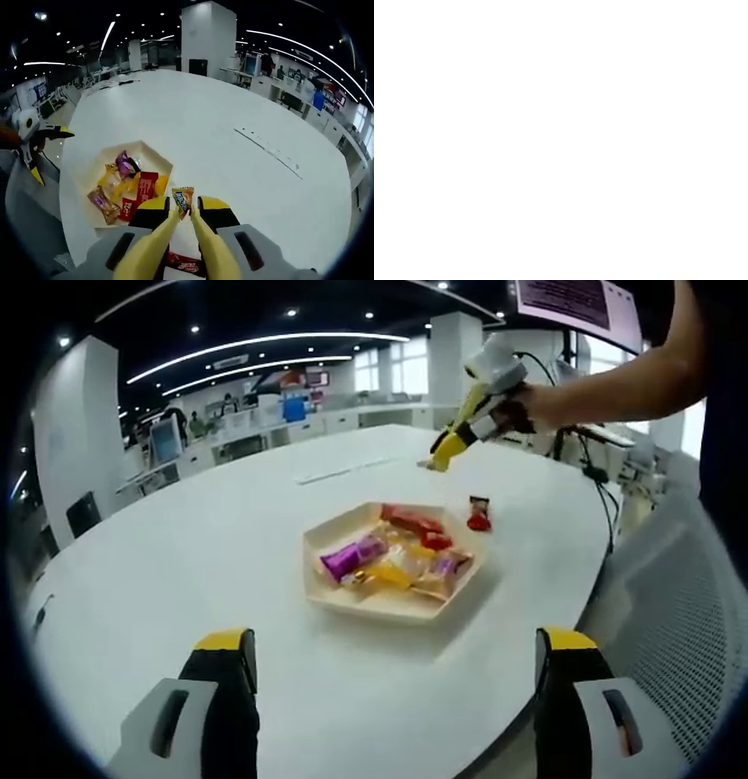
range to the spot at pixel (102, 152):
0.9 ft
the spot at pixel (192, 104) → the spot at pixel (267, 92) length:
6.3 ft
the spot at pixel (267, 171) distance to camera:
0.9 ft
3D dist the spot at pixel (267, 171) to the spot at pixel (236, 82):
10.9 ft
